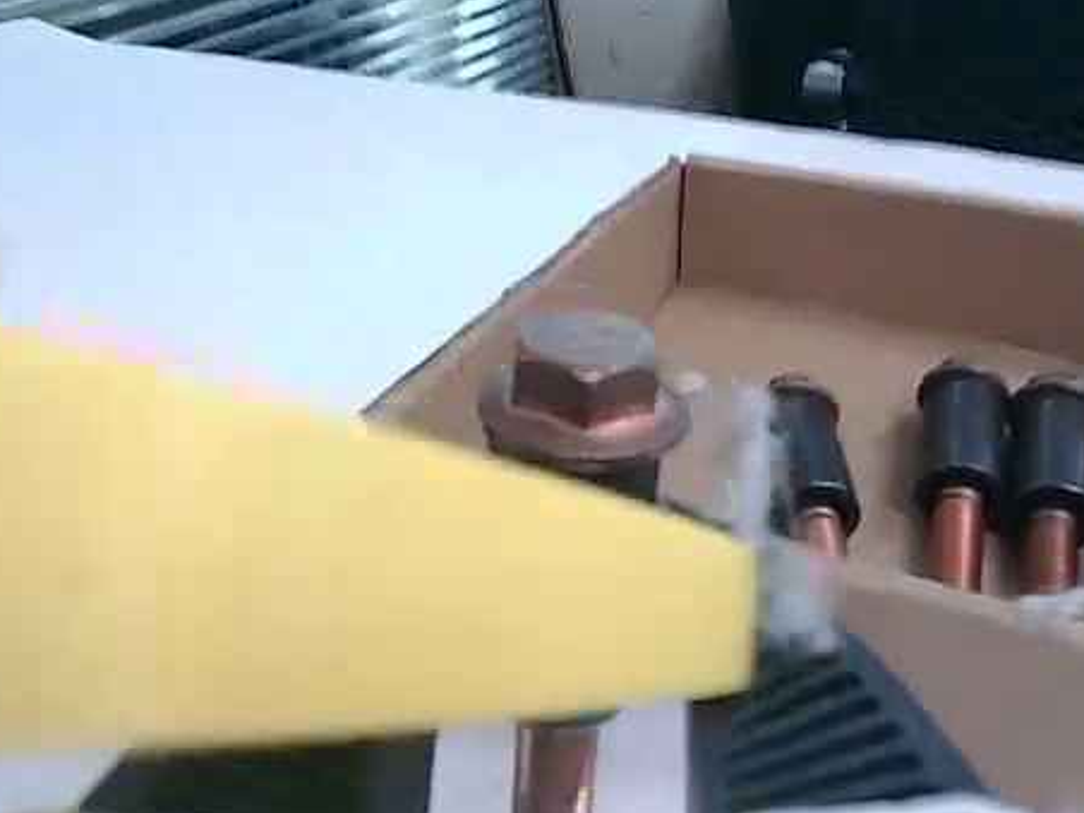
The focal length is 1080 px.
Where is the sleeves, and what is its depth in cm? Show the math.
Pixel: (962, 418)
Opposite edges: (923, 442), (1006, 440)
Size in the image = √((1006 − 923)² + (442 − 440)²) = 83 px
Actual size ≈ 1.7 cm
Depth = focal length × actual size ÷ size in the image = 1080 × 1.7 ÷ 83 = 22.1 cm
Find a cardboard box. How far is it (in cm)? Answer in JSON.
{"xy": [962, 257], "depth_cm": 27.6}
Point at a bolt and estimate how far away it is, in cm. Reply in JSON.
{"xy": [583, 401], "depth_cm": 10.4}
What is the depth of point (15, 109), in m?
0.548
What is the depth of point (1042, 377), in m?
0.237
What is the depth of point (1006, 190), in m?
0.376
